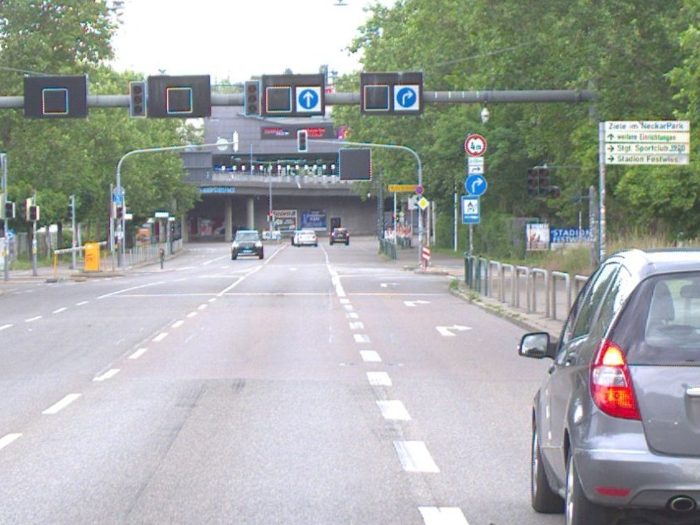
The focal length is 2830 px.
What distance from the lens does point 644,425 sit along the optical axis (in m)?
13.3

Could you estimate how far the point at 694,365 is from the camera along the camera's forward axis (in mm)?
13322

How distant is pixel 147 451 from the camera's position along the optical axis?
70.4 ft

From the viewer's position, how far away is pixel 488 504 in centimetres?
1741

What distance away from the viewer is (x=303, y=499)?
1768 centimetres

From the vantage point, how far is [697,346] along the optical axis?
1355 cm

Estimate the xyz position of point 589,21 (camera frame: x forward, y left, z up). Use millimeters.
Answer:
(72595, -6108, 6101)

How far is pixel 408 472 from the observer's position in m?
19.9

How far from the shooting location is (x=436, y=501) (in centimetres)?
1755

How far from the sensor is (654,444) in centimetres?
1328

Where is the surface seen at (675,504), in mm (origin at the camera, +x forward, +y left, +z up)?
(13220, -1512, -1121)
